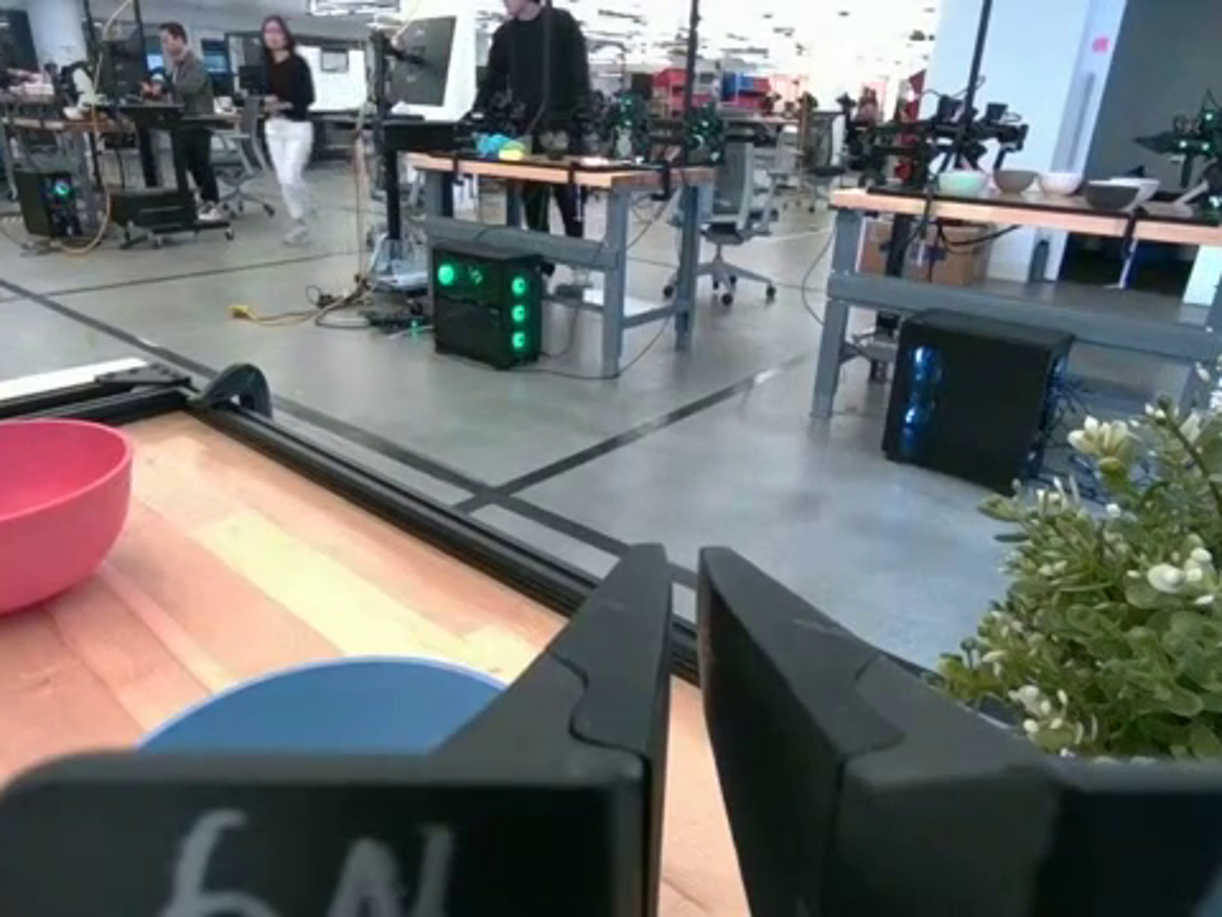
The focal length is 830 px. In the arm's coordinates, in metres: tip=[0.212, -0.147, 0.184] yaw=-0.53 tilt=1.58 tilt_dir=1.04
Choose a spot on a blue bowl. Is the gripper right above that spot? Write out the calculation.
Blue bowl: pixel (327, 701)
Going straight down, the gripper lands: below the picture
Offset right in the picture ≈ -0.104 m
Offset up in the picture ≈ 0.154 m
Picture right, in the arm's axes = (cos(yaw), sin(yaw)) = (cos(-0.53), sin(-0.53)) = (0.863, -0.506)
Picture up, in the arm's axes = (-sin(yaw), cos(yaw)) = (0.506, 0.863)
Move = offset right · picture right + offset up · picture up = -0.104 · (0.863, -0.506) + 0.154 · (0.506, 0.863) = (-0.012, 0.186) m
Target = tip + move = (0.212, -0.147) + (-0.012, 0.186) = (0.200, 0.039) m
Distance to move = √((-0.012)² + 0.186²) = 0.186 m
Lined up (within 0.02 m)? 0.186 ≥ 0.02, so no
